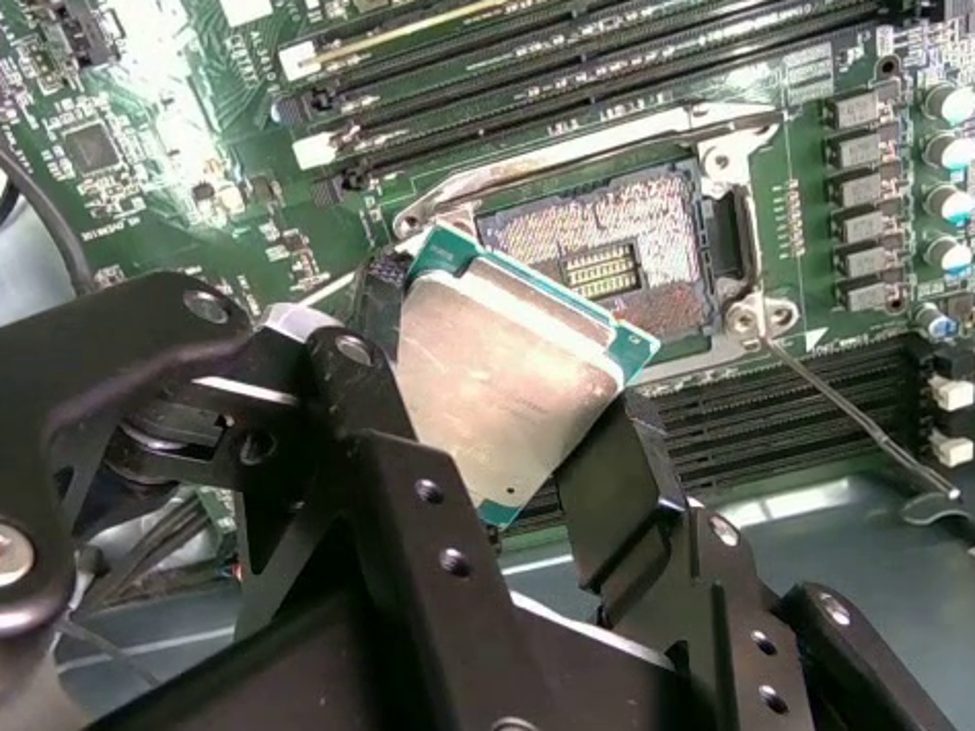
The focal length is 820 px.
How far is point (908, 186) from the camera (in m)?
0.214
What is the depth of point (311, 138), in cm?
19.4
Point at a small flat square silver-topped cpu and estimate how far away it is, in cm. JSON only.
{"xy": [496, 377], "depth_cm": 14.7}
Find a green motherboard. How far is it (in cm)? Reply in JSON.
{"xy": [155, 103], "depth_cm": 20.7}
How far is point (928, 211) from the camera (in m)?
0.215
